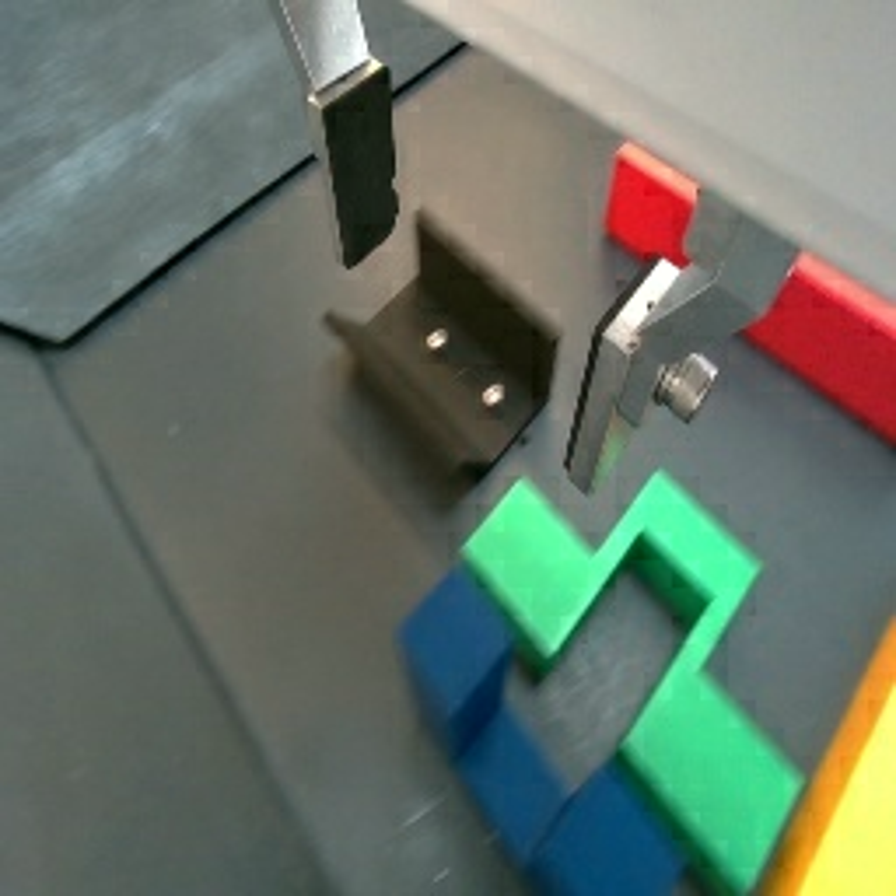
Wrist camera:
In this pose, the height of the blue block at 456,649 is 10 cm.
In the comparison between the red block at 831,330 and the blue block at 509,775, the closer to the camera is the blue block.
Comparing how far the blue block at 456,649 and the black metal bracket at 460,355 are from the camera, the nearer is the blue block.
